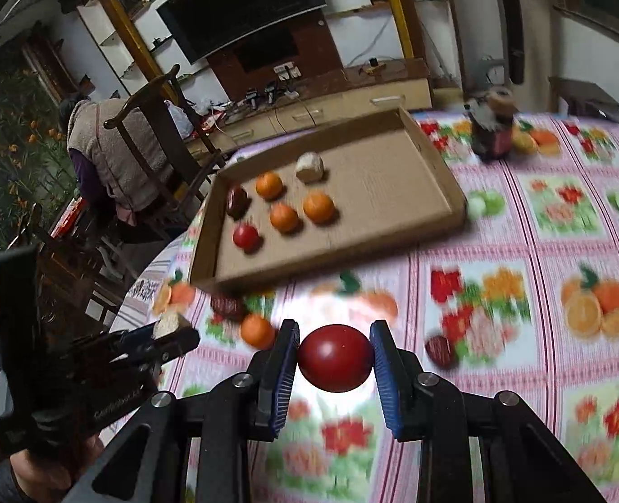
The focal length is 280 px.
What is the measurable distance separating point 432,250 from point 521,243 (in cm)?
9.4

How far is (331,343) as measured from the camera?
10.4 centimetres

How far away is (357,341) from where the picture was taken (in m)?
0.104

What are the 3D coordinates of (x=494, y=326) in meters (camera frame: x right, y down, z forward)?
(0.150, 0.061, 0.183)

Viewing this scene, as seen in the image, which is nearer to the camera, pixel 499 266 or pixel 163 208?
pixel 499 266

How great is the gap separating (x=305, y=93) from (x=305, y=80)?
319mm

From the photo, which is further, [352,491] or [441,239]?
[441,239]

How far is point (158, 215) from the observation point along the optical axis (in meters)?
1.189

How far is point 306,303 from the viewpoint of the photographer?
267 millimetres

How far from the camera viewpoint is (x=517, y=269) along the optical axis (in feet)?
0.652

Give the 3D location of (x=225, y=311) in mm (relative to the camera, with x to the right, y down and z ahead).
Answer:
(-88, 62, 275)

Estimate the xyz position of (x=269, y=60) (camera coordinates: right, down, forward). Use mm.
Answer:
(-365, -1565, 1866)

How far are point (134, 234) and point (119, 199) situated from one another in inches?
15.92

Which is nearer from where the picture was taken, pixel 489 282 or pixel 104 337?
pixel 104 337

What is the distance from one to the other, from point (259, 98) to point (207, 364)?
213.2 centimetres

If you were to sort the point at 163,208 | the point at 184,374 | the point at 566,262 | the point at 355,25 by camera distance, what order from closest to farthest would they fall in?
the point at 566,262
the point at 184,374
the point at 163,208
the point at 355,25

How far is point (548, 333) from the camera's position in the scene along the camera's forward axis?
155mm

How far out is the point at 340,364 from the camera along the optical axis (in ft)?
0.326

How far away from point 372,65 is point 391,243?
190.9 cm

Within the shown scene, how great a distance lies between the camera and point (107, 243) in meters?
1.449

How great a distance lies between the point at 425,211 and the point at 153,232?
4.992 feet

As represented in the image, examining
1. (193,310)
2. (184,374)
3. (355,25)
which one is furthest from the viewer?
(355,25)

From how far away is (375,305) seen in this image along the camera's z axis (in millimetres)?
239
